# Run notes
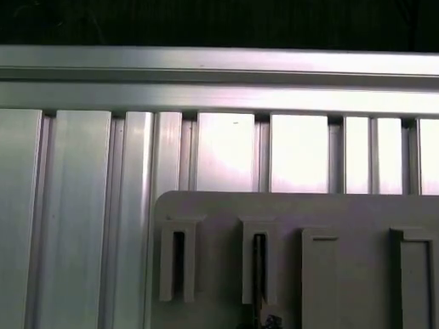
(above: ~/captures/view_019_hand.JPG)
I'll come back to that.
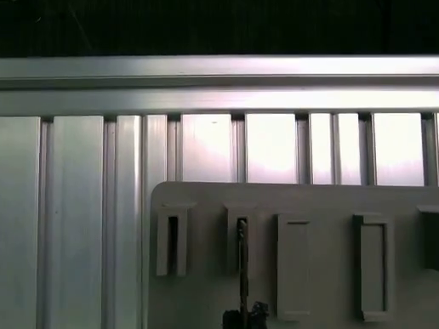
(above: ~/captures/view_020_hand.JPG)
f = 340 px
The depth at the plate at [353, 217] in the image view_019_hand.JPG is 0.17 m.
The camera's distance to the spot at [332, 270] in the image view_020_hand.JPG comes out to 0.19 m.
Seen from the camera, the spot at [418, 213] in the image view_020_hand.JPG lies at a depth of 0.20 m.
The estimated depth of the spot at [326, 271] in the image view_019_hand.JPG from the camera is 0.16 m.
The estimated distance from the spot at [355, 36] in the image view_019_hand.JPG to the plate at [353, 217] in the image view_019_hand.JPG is 0.96 m.
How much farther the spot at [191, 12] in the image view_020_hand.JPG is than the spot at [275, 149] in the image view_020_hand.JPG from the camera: 0.80 m.
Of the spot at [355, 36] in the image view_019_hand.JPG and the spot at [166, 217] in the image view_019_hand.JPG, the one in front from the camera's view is the spot at [166, 217] in the image view_019_hand.JPG.
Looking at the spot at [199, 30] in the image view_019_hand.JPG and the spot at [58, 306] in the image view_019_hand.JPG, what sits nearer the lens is the spot at [58, 306] in the image view_019_hand.JPG.
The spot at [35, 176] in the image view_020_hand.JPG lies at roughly 0.20 m from the camera.
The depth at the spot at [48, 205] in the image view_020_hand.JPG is 0.20 m.
